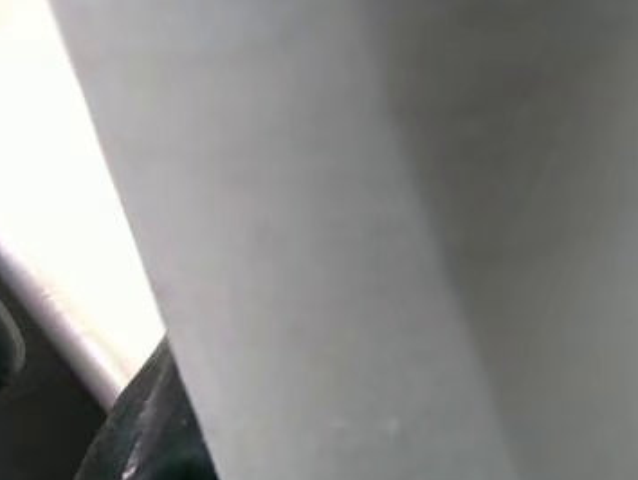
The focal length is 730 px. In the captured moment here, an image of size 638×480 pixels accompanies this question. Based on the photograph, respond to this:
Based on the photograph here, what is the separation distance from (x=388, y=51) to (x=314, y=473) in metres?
0.033

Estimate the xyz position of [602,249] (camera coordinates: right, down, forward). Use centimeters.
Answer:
(2.0, 0.1, 5.1)

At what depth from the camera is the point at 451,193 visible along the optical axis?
4.9 centimetres

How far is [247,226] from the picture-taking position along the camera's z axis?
2.13 inches

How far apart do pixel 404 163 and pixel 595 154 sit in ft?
0.042

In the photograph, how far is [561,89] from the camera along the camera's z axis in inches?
1.78

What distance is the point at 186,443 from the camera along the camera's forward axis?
63mm

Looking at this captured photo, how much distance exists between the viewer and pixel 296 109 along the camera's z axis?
0.048 m

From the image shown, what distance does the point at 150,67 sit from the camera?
5.1cm

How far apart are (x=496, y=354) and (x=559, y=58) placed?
0.022 m

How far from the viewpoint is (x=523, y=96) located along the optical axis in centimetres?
4.5

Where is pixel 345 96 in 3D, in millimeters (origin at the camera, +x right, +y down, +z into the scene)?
(2, -9, 47)

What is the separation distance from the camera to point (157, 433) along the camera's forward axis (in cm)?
6.4

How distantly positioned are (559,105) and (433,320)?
0.018 metres

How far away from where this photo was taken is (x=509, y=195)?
0.049m

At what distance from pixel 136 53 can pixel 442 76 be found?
22 mm

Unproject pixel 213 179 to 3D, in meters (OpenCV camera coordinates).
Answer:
(-0.007, -0.004, 0.053)
